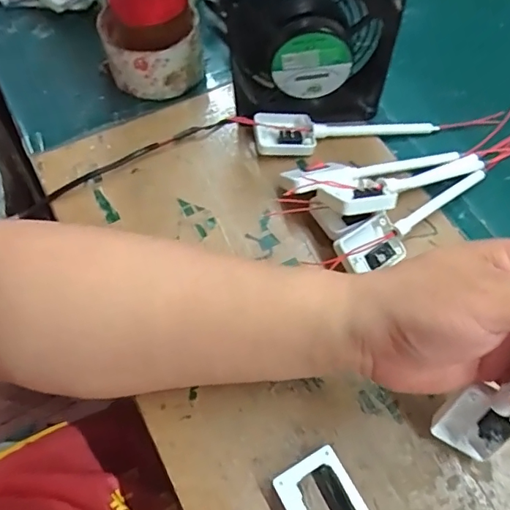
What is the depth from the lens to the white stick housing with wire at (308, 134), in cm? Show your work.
Edges: (252, 130), (439, 130)
Physical size across the line of sight ≈ 15.7 cm
Apparent size = 439 - 252 = 187 px
Focal length ≈ 480 px
Distance = focal length * physical size / apparent size = 480 * 15.7 / 187 = 40.3 cm
